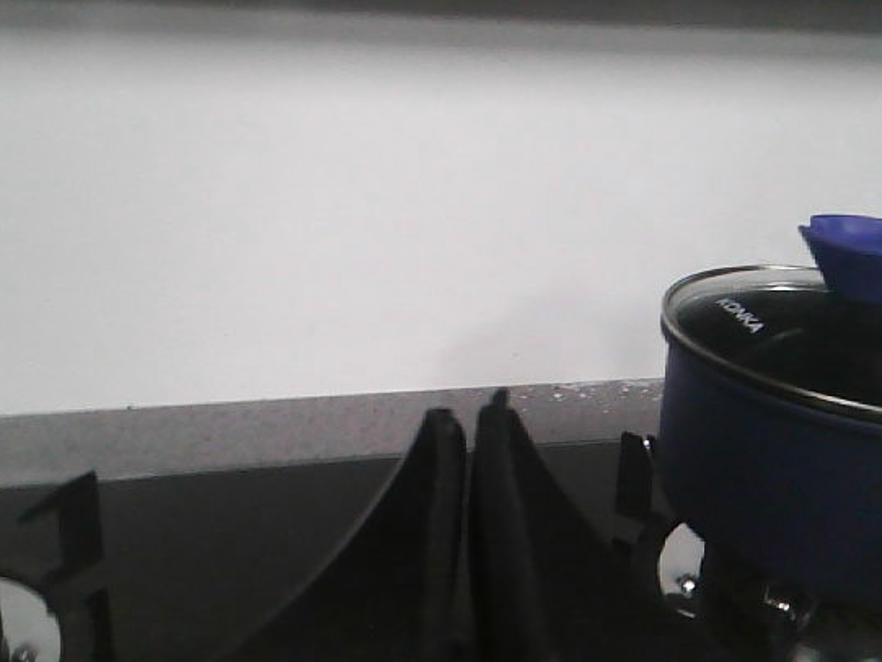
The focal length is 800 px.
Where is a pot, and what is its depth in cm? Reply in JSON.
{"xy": [824, 454], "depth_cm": 30.1}
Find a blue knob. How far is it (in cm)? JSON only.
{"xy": [871, 258], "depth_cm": 33.0}
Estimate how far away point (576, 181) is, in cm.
59.4
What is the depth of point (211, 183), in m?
0.544
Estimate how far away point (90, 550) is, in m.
0.396
